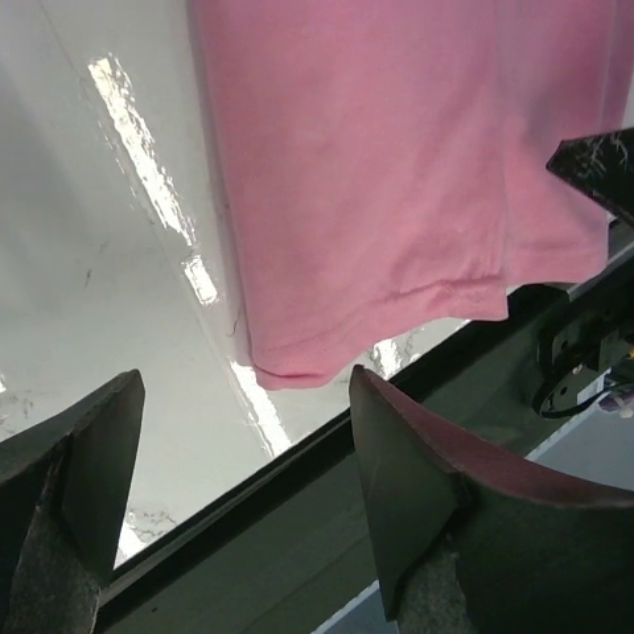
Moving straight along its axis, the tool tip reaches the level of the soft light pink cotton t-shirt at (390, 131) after 9.4 cm.
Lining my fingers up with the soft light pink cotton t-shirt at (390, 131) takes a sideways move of 5.4 cm right.
